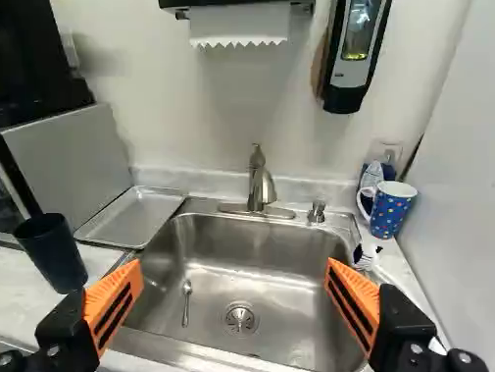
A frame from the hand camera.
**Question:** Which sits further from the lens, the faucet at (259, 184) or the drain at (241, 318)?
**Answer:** drain

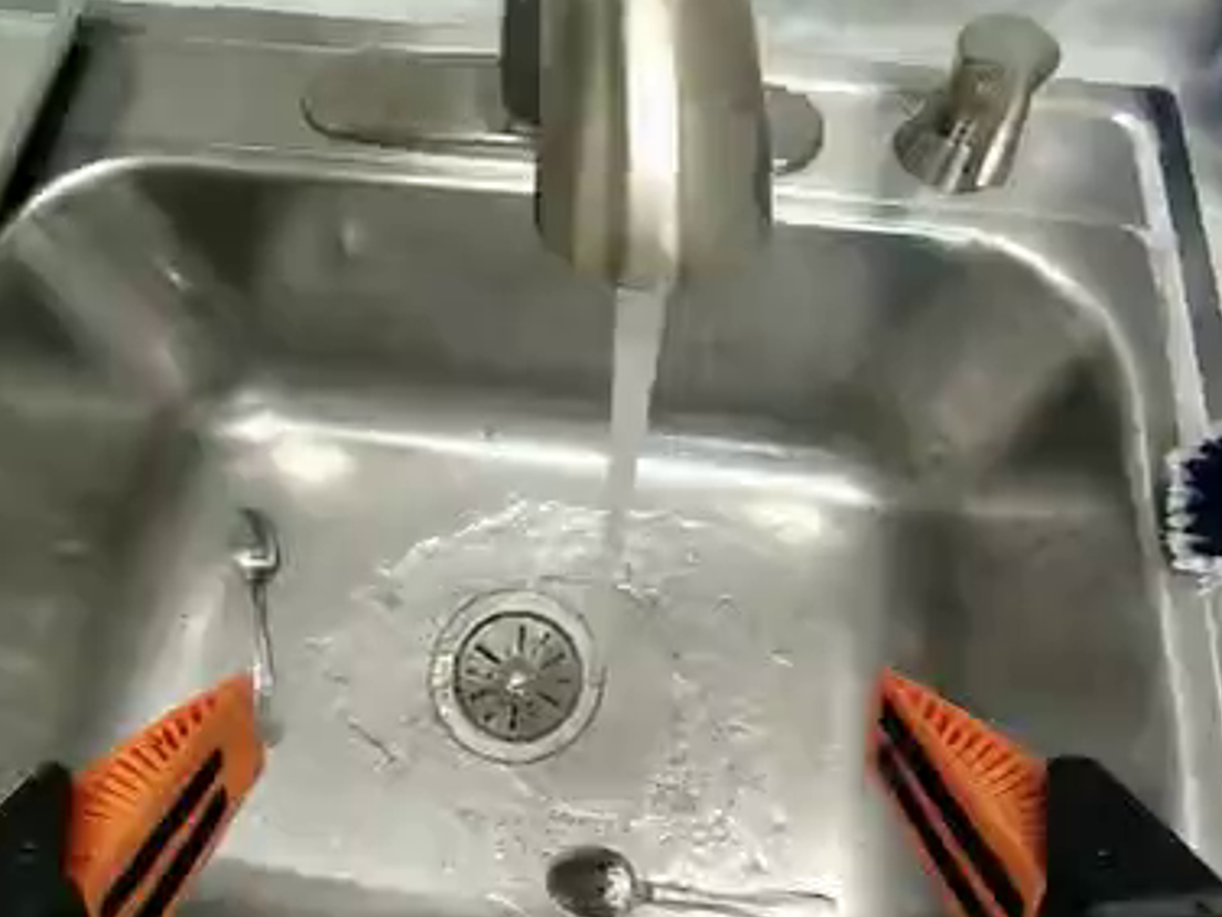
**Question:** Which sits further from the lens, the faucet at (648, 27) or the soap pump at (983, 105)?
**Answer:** soap pump

